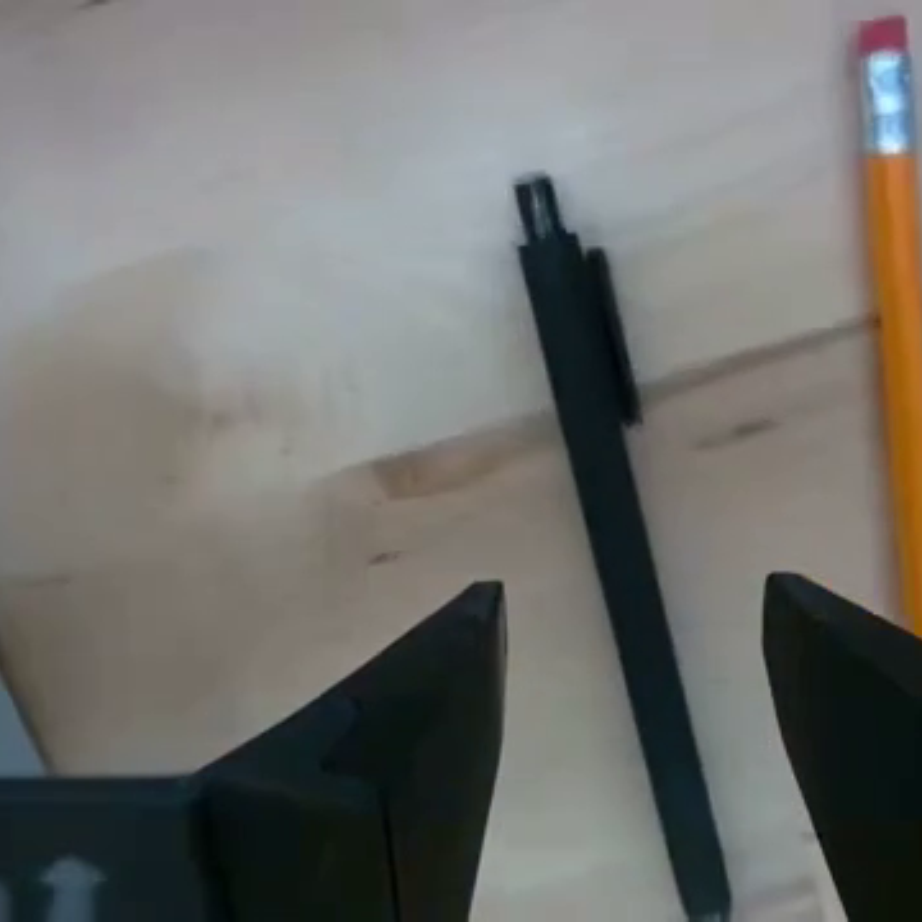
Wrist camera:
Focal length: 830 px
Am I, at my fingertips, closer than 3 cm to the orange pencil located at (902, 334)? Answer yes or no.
no
